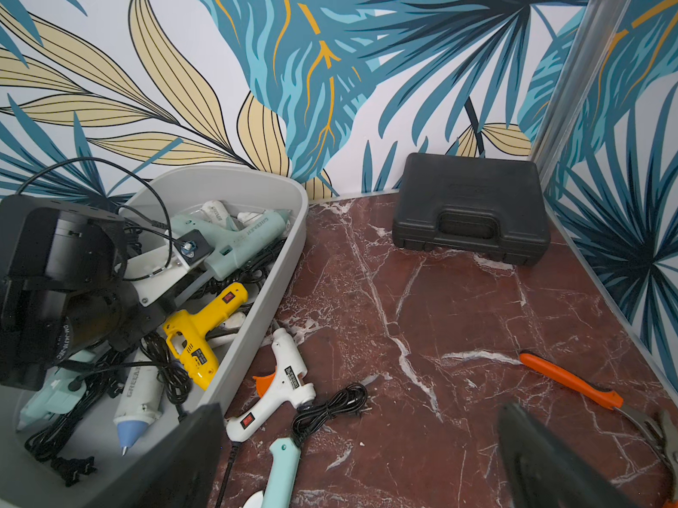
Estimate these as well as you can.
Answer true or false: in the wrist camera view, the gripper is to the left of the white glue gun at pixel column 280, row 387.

False.

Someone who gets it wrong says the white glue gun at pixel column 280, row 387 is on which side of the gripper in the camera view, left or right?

Right.

